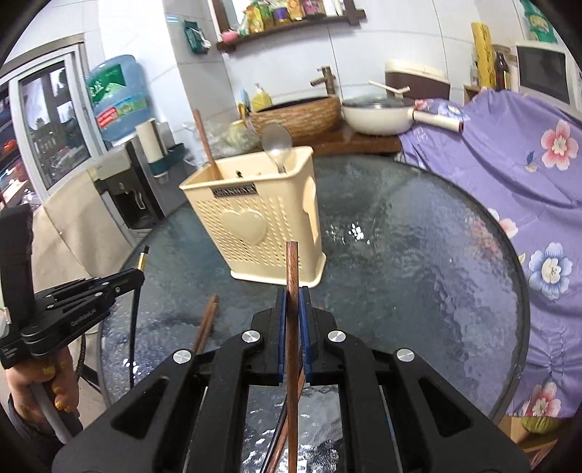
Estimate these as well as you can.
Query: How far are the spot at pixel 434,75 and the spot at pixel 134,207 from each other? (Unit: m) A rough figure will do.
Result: 1.50 m.
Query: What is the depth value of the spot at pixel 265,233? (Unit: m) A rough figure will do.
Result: 0.24 m.
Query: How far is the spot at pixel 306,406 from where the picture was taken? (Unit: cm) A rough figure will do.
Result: 17 cm.
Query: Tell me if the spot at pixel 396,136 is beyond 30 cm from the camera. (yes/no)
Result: Yes.
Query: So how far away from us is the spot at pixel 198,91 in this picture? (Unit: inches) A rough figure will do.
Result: 32 in.
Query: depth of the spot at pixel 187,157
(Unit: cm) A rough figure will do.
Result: 89 cm.
